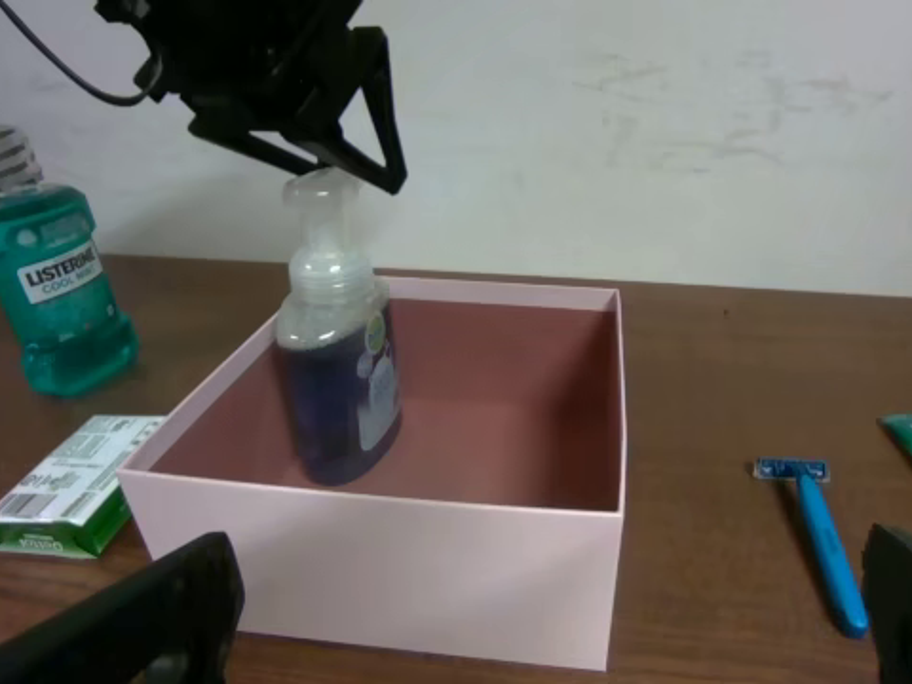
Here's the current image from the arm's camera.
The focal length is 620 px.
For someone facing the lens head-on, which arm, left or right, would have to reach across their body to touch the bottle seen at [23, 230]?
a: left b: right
a
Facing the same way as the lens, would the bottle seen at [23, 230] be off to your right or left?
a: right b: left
b
